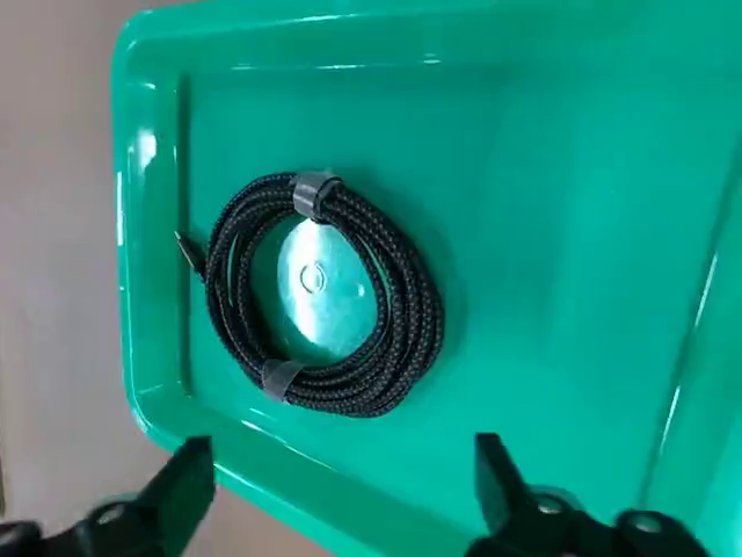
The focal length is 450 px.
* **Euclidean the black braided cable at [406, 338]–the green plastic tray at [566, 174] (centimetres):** 9.6
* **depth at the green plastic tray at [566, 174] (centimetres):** 17.4
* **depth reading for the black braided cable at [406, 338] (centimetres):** 20.6
